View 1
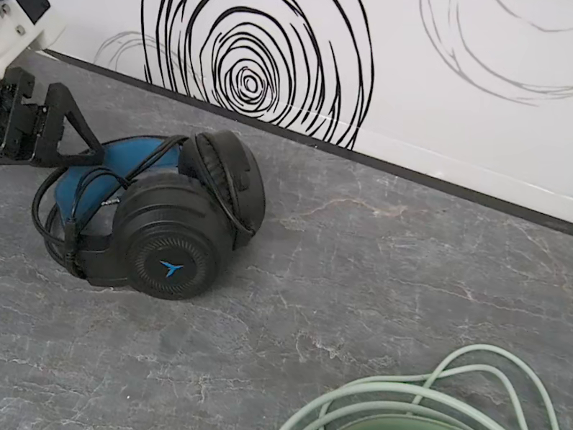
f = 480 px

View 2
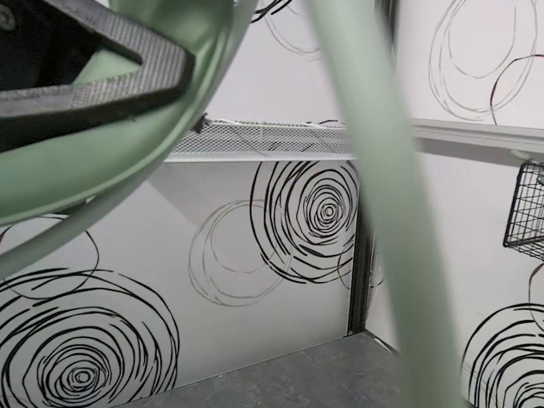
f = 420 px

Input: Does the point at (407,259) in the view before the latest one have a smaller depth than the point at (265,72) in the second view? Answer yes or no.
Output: yes
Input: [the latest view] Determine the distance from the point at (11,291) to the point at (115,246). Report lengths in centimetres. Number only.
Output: 14.1
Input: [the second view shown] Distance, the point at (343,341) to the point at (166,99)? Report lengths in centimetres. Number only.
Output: 76.7
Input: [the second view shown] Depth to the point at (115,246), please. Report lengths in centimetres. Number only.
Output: 68.6
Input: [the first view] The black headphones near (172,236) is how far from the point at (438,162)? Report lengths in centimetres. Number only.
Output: 33.4
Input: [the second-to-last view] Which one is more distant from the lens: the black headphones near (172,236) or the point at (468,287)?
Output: point at (468,287)
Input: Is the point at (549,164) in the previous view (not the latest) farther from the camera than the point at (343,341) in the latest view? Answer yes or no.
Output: no
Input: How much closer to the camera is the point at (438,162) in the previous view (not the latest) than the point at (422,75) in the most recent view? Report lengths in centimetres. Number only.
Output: 19.9
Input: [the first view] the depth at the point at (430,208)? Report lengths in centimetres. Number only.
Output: 51.8
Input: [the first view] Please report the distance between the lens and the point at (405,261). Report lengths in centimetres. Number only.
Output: 46.7
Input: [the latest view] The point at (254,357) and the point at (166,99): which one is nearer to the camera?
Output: point at (166,99)
